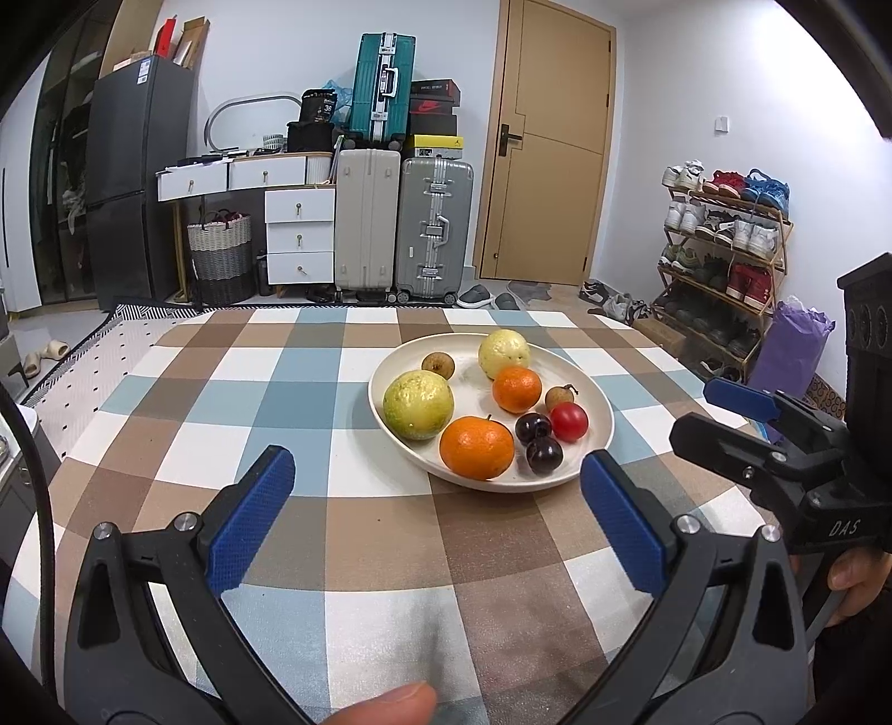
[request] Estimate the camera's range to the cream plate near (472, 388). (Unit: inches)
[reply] The cream plate near (472, 388) sits about 13.7 inches away.
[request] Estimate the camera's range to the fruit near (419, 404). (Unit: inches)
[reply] The fruit near (419, 404) sits about 9.7 inches away.
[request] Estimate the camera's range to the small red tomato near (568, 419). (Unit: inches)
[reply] The small red tomato near (568, 419) sits about 10.8 inches away.
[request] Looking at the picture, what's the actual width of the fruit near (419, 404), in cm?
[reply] Around 5.4 centimetres, I'd say.
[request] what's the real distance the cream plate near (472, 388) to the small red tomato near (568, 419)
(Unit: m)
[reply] That's roughly 0.108 metres.
